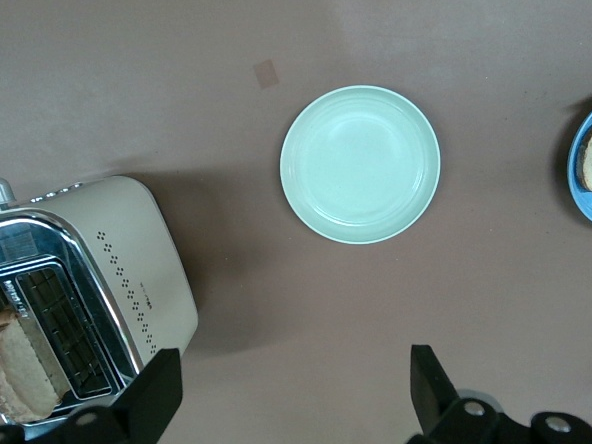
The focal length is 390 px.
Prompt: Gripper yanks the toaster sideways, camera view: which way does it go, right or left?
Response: right

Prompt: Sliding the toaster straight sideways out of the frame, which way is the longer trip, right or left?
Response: right

